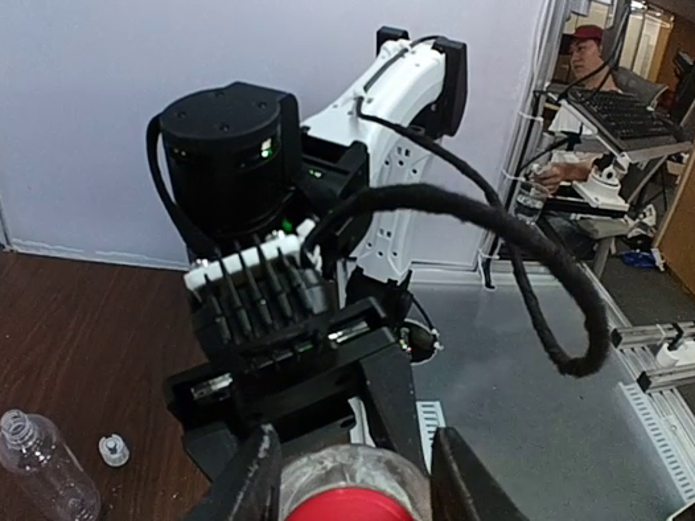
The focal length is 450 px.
If the photo were cut vertically halfway between the bottle at (32, 451) and the red cap at (341, 504), would the red cap at (341, 504) be on the left or right piece?
Right
A tray lid slides in from the camera's right side. Which is hidden first: the bottle at (32, 451) or the red cap at (341, 504)?
The red cap
